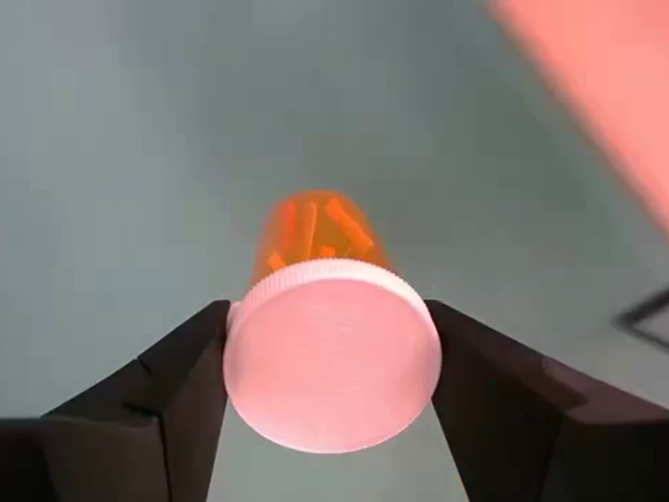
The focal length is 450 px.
> Which one is more in the foreground, the surface at (556, 289) or the surface at (121, 432)? Use a full sentence.
Of the surface at (556, 289) and the surface at (121, 432), the camera is closer to the surface at (121, 432).
> Depth to the surface at (523, 155), please. Use a full sentence.
The distance from the camera to the surface at (523, 155) is 32.3 centimetres.
> Work out how far the surface at (321, 412) is from the camera's viewpoint. Use a full sentence.
From the viewpoint of this photo, the surface at (321, 412) is 9.4 centimetres away.
> What's the z-distance of the surface at (668, 66) from the camera? Use a full sentence.
The surface at (668, 66) has a depth from the camera of 17.6 centimetres.
